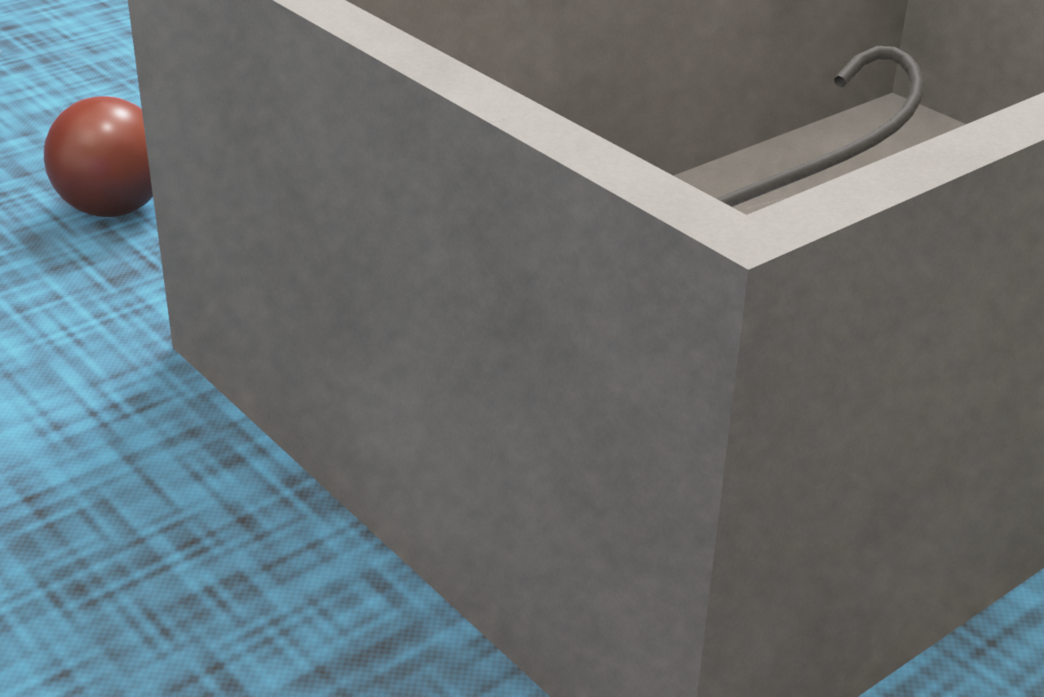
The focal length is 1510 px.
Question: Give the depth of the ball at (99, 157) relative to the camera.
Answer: That's 448 mm.

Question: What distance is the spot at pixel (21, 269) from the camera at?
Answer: Its depth is about 445 mm.

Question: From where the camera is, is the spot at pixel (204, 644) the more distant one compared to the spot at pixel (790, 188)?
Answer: No.

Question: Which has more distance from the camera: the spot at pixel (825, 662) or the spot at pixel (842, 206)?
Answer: The spot at pixel (825, 662) is the farther one.

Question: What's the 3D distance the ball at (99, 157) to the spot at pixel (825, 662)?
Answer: They're about 267 mm apart.

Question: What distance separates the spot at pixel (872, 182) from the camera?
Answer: Its depth is about 241 mm.

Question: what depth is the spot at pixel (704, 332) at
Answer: The depth is 230 mm.

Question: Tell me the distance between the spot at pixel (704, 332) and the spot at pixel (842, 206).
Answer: 30 mm

